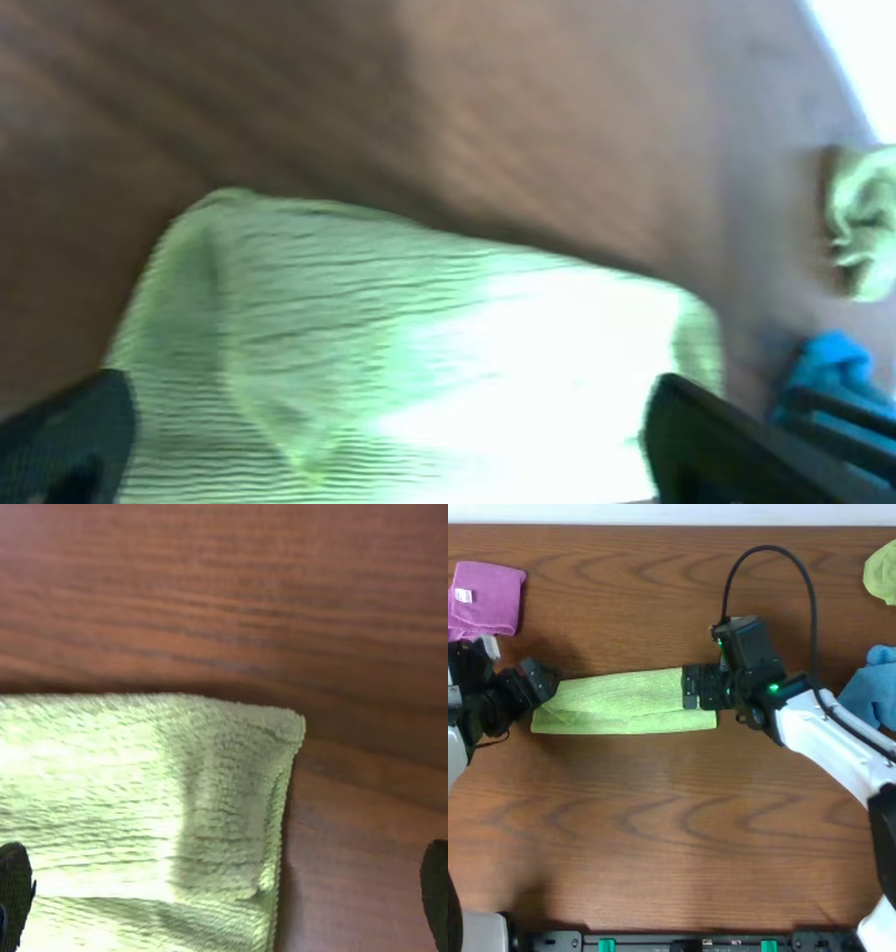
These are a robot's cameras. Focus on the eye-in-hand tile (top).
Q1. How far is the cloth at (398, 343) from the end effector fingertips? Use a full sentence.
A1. From the end effector fingertips to the cloth at (398, 343) it is 0.076 metres.

